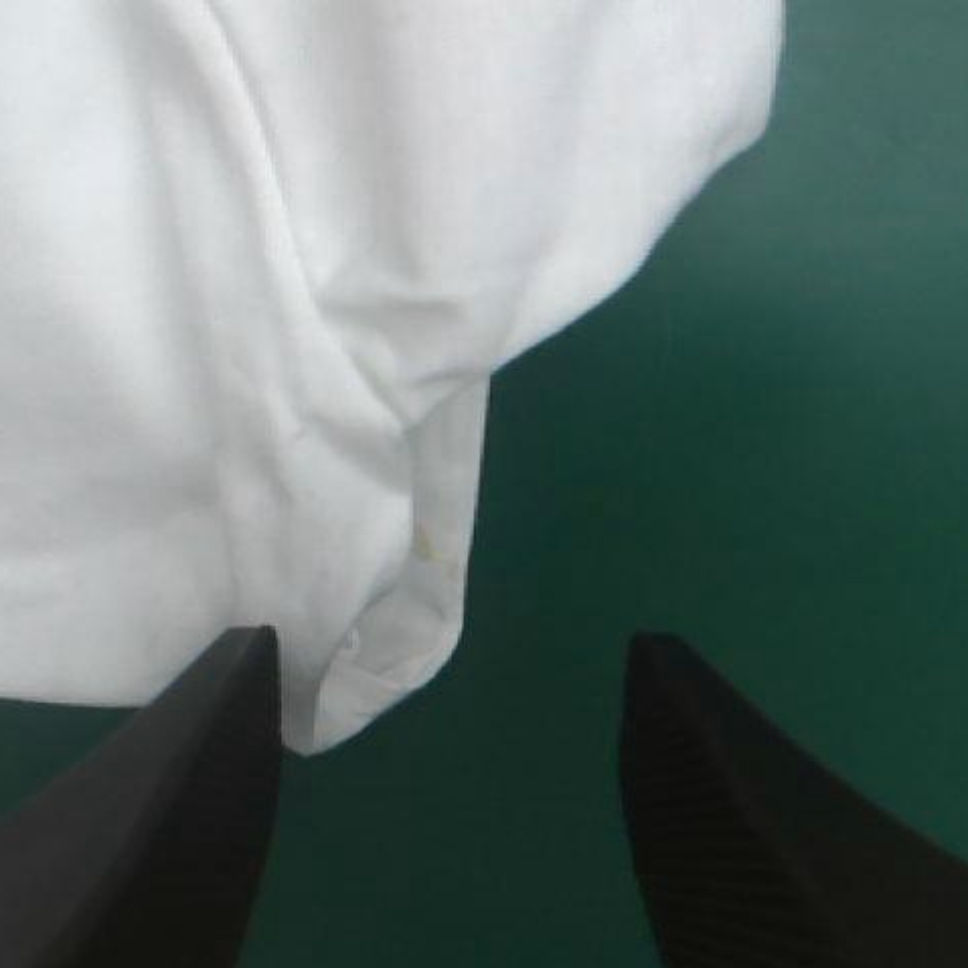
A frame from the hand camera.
the T-shirt at pixel x=383, y=657 less than 2 centimeters from the end effector fingertips
Answer: Nope
